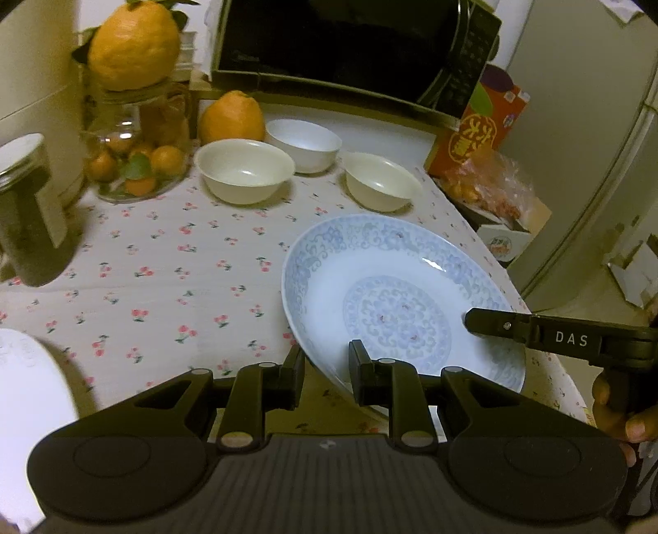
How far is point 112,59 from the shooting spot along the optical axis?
16.3 centimetres

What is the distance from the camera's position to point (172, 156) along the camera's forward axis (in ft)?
0.989

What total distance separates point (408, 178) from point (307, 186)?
0.483ft

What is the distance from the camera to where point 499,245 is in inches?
28.21

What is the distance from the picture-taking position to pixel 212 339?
212mm

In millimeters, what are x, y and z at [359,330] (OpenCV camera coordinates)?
(21, 31, 188)

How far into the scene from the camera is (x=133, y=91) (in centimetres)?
21.0

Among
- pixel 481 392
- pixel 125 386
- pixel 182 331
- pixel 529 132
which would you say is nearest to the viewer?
pixel 481 392

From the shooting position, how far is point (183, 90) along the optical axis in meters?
0.325

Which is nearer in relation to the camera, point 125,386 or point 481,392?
point 481,392

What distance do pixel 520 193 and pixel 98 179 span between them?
0.851m

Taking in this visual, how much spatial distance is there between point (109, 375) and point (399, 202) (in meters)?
0.354

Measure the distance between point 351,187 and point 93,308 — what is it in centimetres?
32.1

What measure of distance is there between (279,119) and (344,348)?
1.234 feet

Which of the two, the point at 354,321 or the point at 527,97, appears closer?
the point at 354,321

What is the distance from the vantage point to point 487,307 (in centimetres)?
21.5

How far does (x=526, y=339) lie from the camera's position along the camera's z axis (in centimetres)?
15.0

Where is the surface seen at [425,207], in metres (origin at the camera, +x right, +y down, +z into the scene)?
(0.151, -0.111, 0.443)

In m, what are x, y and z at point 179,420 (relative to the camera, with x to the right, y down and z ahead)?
(-0.036, 0.034, 0.062)

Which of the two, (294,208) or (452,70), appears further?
(452,70)

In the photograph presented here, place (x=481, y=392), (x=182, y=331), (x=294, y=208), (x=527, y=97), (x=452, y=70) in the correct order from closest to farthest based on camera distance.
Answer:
1. (x=481, y=392)
2. (x=182, y=331)
3. (x=294, y=208)
4. (x=452, y=70)
5. (x=527, y=97)

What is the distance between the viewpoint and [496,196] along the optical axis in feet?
2.197

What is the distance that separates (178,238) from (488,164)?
0.740m
